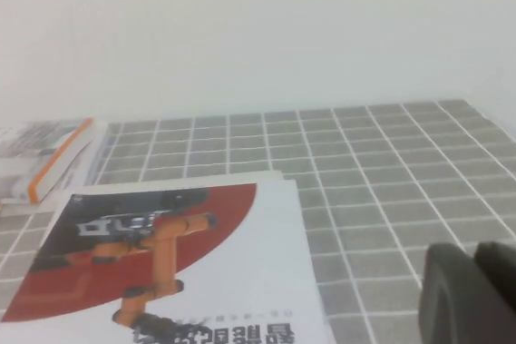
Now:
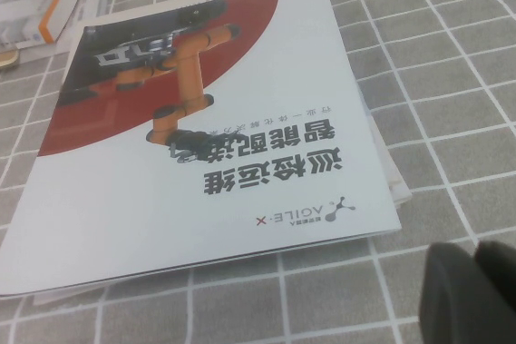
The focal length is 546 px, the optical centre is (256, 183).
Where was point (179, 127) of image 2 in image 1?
[146, 310]
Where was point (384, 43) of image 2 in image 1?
[345, 251]
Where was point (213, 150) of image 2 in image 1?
[176, 340]
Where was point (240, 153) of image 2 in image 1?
out of view
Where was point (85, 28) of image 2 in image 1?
[72, 195]
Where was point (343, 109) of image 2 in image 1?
[304, 315]
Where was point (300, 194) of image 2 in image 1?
out of view
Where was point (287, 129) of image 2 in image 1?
[250, 328]
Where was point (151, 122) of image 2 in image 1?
[120, 300]
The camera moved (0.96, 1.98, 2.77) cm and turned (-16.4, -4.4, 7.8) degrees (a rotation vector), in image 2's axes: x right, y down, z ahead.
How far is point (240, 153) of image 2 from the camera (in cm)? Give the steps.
In image 1: out of view, so can't triangulate
Estimated depth ≈ 31.0 cm
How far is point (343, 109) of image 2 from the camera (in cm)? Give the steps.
In image 1: (304, 315)
Lens distortion: small
Corrected for the turn = (304, 315) rotated by (16.4, 4.4, -7.8) degrees = (352, 147)
Shift in y = 147 − 109 = 38 px
Pixels from centre = 147 − 183 = -36 px
Depth = (focal length × move down − pixels from centre × move ahead) ÷ shift = (546 × 1.98 − (-36) × 2.77) ÷ 38 = (1081.08 − (-99.72)) ÷ 38 = 1180.8 ÷ 38 = 31.1 cm
